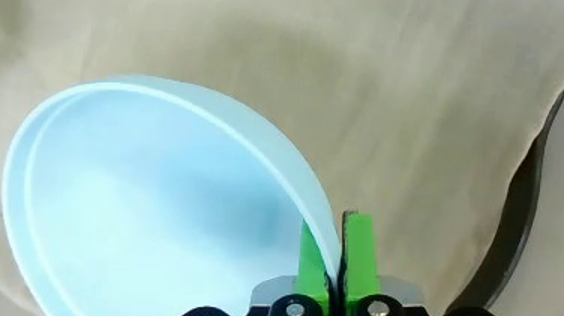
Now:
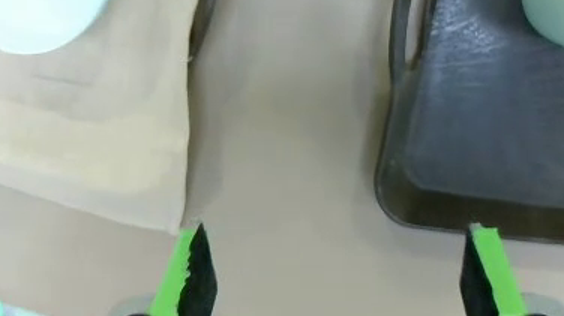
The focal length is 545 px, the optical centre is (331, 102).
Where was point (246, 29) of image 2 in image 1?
[495, 303]
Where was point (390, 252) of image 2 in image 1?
out of view
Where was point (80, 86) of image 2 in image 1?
hidden
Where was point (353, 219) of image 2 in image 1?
out of view
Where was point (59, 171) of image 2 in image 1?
out of view
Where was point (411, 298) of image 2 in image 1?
out of view
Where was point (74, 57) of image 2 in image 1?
hidden
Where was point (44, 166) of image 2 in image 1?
out of view
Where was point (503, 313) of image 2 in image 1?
on the gripper
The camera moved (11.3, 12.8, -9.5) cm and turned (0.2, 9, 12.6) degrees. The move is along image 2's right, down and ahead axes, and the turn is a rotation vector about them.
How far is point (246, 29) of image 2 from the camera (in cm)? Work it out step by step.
Match in image 1: (495, 303)
Lens distortion: too large to triangulate
Depth ≈ 34.5 cm
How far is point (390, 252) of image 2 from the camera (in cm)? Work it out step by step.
Match in image 1: out of view, so can't triangulate
Depth ≈ 38.5 cm
